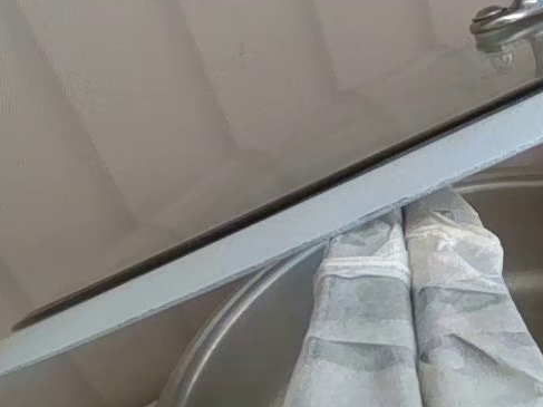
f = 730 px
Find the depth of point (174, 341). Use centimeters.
46.1 centimeters
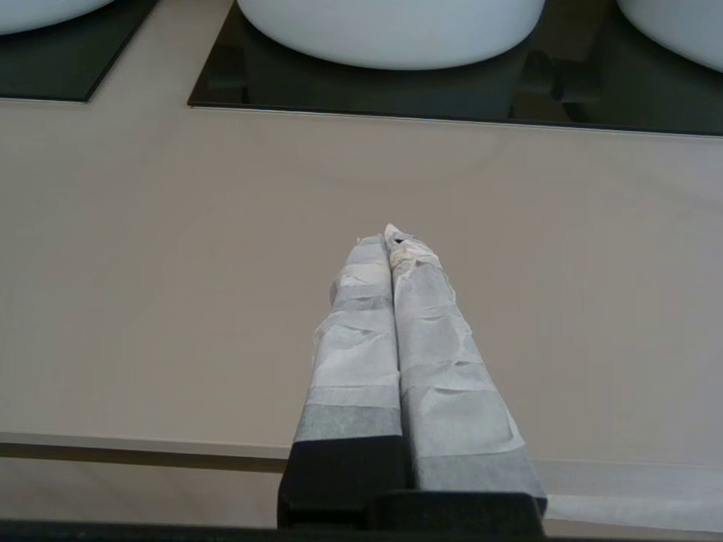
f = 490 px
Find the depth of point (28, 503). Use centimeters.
22.0 centimeters
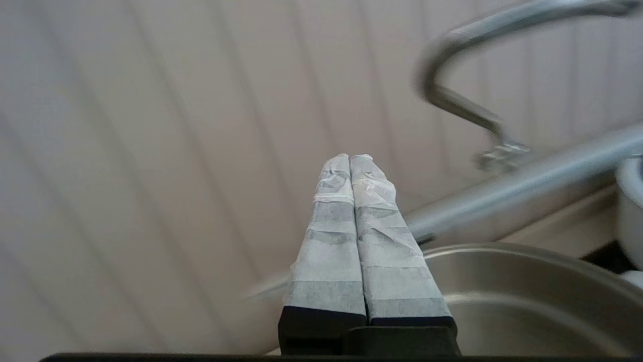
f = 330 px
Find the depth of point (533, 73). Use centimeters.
41.4 centimeters
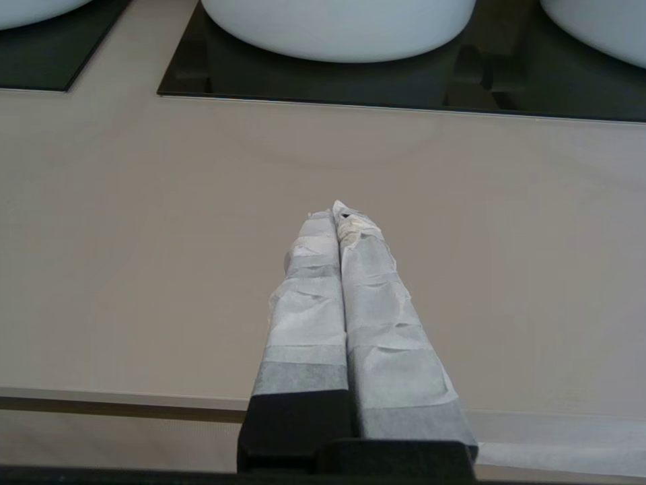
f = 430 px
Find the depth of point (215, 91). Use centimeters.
38.8 centimeters
